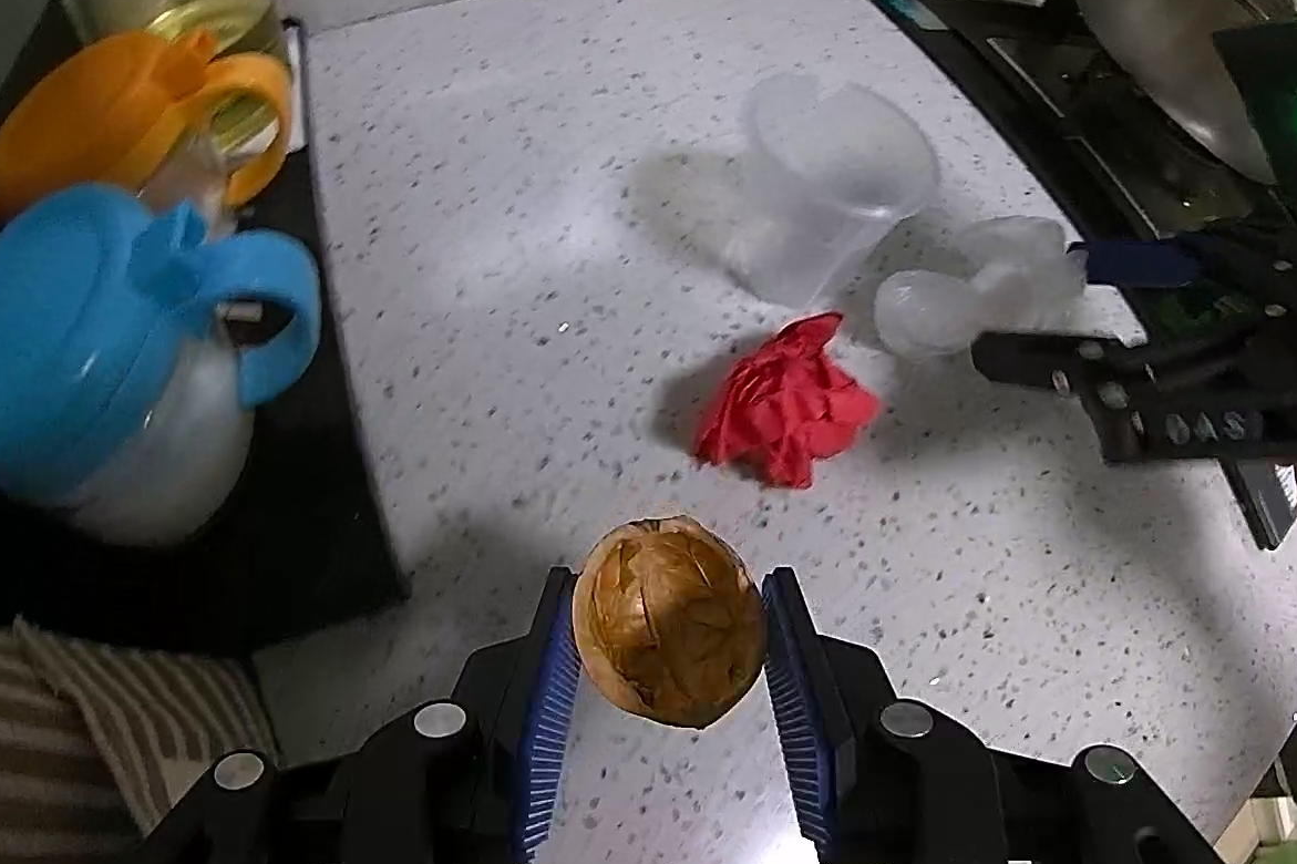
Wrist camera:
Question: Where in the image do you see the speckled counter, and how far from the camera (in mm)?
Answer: (554, 141), 269 mm

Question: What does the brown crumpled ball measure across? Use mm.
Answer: 36 mm

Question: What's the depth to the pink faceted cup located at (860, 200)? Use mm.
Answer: no pink faceted cup in this image

